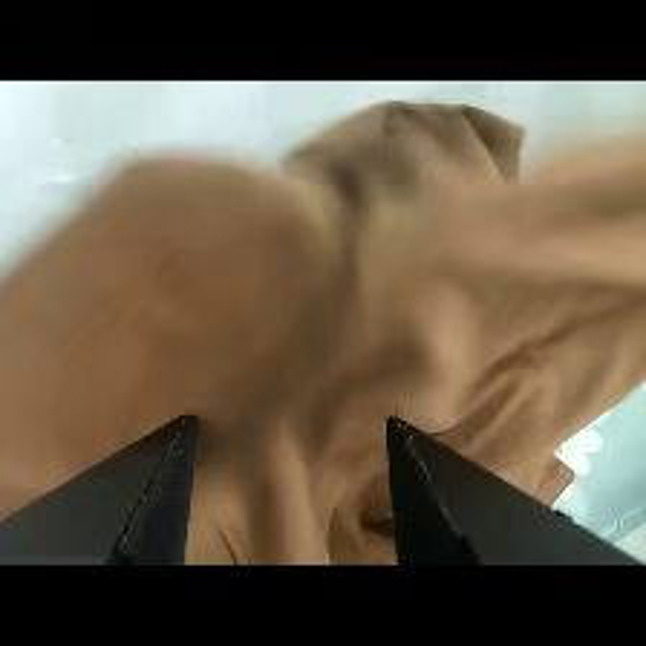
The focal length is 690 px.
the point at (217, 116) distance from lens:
251mm.
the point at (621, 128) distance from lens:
371mm.
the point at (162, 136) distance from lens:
241mm.
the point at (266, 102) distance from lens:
260mm.
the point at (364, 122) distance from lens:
283mm.
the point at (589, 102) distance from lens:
353mm.
